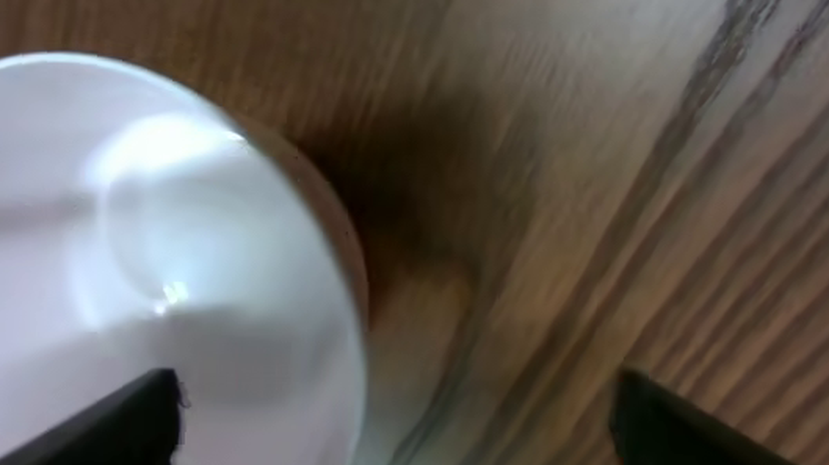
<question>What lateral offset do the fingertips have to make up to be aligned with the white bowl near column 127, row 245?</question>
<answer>3.3in left</answer>
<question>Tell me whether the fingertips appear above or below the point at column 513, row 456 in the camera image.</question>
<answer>above</answer>
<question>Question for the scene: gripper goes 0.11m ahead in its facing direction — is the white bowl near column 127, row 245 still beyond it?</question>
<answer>no</answer>
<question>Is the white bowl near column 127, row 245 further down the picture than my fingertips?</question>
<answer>no</answer>
